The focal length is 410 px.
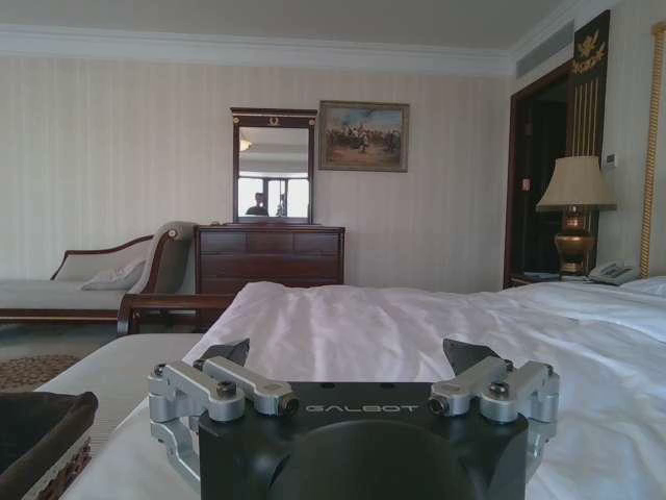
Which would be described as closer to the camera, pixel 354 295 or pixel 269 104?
pixel 354 295

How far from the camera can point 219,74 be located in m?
3.52

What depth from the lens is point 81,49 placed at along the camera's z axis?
3388 millimetres

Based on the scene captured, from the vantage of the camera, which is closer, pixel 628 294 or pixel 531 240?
pixel 628 294

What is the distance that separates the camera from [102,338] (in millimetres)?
3059

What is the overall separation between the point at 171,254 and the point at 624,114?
3099mm

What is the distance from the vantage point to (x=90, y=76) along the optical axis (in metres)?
3.41

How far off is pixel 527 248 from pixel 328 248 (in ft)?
6.04

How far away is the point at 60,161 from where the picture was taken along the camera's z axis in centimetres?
343.3

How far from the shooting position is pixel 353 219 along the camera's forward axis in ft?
12.15

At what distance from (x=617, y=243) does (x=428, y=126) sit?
1.86 m

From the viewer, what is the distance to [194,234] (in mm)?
3140

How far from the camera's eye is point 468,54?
3640 millimetres

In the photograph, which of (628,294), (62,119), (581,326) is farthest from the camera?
(62,119)

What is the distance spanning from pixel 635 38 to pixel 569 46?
2.114 feet

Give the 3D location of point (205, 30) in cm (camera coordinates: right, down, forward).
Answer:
(-101.5, -183.9, 334.2)

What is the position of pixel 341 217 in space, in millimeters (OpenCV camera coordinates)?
(120, -328, 3695)

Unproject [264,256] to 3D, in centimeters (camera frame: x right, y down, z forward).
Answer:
(-49.4, 2.5, 317.6)

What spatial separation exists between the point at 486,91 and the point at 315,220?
1.96 m

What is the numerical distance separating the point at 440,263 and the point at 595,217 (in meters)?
1.38

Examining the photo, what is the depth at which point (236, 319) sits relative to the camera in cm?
105.1

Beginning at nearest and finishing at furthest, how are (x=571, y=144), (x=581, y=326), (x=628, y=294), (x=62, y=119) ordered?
(x=581, y=326)
(x=628, y=294)
(x=571, y=144)
(x=62, y=119)
